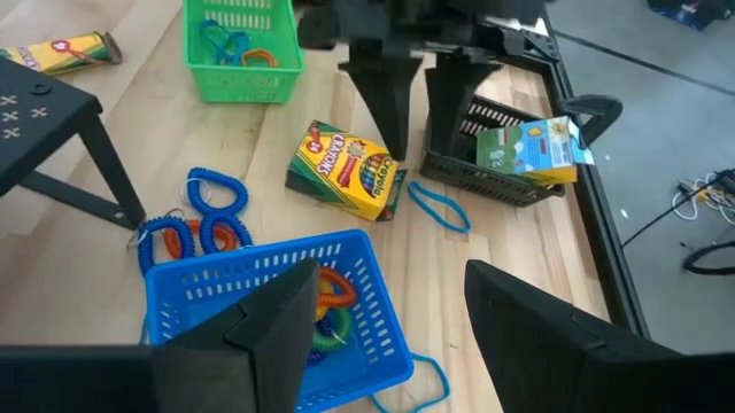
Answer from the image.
[request] I need to center on the blue coil seen at 200,173. Shift left or right?
[reply] left
[request] Tell me the sideways offset of the yellow Crayola crayon box seen at 342,166 relative to the end effector. Report lengths in cm. Just the number. Use signs: + is left.
[reply] 3.2
